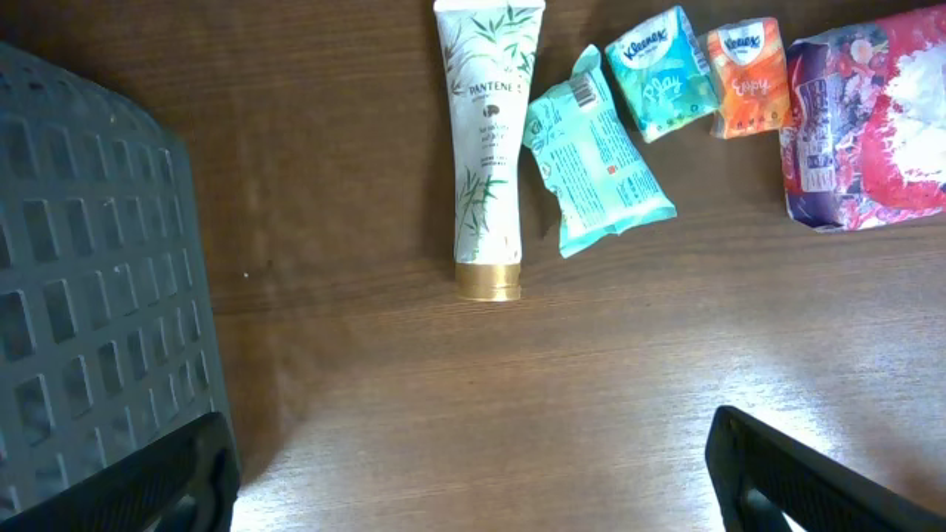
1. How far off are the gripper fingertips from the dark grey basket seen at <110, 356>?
0.237 m away.
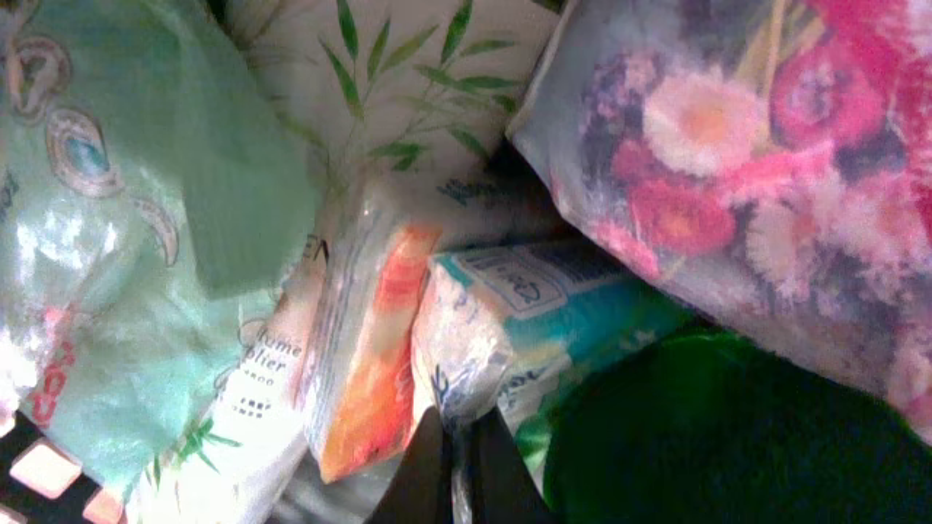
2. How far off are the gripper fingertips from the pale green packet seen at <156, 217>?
0.066 m away.
